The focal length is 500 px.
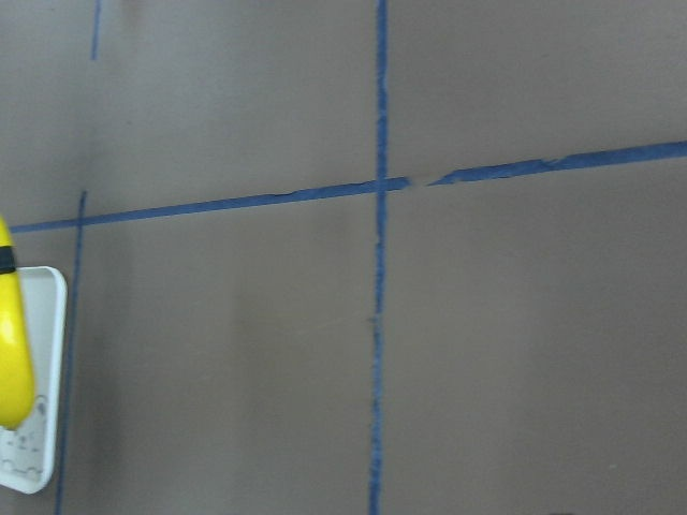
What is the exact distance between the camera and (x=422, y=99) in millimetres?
397

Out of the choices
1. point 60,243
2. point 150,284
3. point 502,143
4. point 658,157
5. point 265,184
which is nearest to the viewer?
point 658,157

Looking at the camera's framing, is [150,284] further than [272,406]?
Yes

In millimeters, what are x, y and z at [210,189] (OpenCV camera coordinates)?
(-135, -67, 500)

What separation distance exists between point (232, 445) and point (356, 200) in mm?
252

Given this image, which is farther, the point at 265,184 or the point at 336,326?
the point at 265,184

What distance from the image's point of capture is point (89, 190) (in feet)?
1.962

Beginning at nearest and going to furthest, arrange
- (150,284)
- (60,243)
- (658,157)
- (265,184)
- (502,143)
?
(658,157), (502,143), (265,184), (150,284), (60,243)

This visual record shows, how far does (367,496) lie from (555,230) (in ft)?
0.806

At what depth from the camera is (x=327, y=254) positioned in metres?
0.425

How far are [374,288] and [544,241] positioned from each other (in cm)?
13.3

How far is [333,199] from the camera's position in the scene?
0.429 meters

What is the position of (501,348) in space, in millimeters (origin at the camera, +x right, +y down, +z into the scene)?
(110, 65, 349)

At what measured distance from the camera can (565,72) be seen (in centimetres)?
34.6

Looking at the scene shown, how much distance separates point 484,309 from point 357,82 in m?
0.220

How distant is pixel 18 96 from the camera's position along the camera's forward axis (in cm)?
70.3

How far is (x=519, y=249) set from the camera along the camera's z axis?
1.148 ft

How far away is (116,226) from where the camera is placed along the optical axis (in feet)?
1.862

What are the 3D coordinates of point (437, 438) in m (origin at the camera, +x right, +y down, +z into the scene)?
(0.068, 0.134, 0.365)

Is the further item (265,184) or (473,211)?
(265,184)

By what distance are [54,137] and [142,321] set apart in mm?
301

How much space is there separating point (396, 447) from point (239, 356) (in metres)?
0.169

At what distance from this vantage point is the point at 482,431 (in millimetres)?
350
